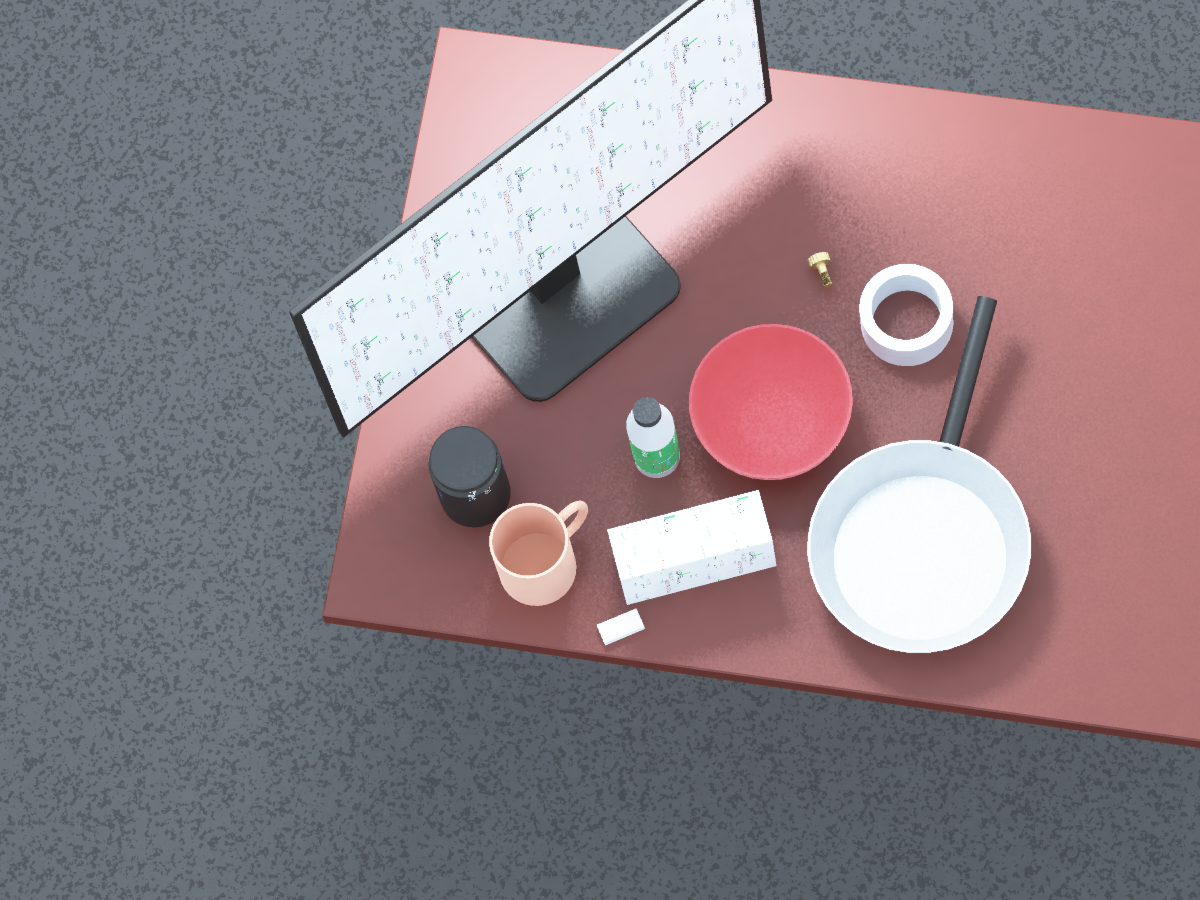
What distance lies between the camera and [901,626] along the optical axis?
16.632 feet

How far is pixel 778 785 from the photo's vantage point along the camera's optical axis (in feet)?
18.829

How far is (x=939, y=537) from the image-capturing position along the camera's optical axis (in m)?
5.098

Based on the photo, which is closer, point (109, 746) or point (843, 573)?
point (843, 573)

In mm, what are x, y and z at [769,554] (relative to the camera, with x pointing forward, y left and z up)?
(5064, -182, -112)

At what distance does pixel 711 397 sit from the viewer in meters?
5.151

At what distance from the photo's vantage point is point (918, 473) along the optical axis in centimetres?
512.1

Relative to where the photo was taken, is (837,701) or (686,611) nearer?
(686,611)

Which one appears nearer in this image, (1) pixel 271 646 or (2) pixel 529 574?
(2) pixel 529 574

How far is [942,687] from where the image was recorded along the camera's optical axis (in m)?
5.048

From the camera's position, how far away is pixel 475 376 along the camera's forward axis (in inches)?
205.05

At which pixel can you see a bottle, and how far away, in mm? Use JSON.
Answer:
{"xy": [653, 438], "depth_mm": 5044}

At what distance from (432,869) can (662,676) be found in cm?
36.9

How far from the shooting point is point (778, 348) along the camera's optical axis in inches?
203.05

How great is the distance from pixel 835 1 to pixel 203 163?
0.841 m

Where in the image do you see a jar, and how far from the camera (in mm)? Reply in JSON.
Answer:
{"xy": [469, 476], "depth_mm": 5034}

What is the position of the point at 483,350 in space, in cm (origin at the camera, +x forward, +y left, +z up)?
(521.4, 12.9, 11.0)

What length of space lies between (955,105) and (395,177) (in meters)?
1.021

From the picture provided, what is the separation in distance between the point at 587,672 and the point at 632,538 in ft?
2.596
